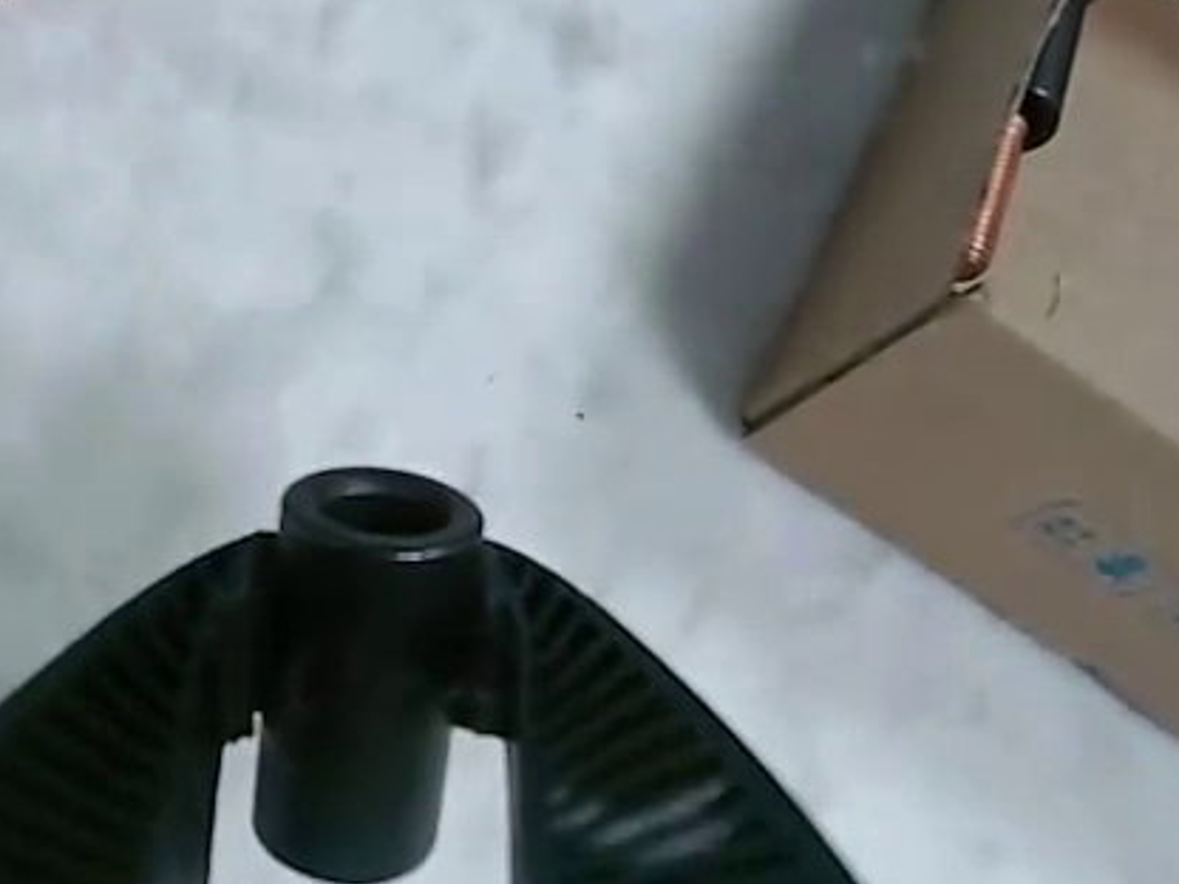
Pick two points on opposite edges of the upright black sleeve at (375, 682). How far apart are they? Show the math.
Real span ≈ 4.1 cm
Opposite edges: (375, 468), (375, 882)
Apparent span = 882 − 468 = 414 px
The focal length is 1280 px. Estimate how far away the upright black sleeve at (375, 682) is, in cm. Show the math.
Distance = focal length × real span ÷ apparent span = 1280 × 4.1 ÷ 414 = 12.7 cm
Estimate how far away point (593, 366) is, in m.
0.191
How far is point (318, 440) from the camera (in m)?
0.175
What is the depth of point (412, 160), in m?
0.196
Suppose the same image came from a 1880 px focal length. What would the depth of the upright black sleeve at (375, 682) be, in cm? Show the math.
Distance = focal length × real span ÷ apparent span = 1880 × 4.1 ÷ 414 = 18.6 cm
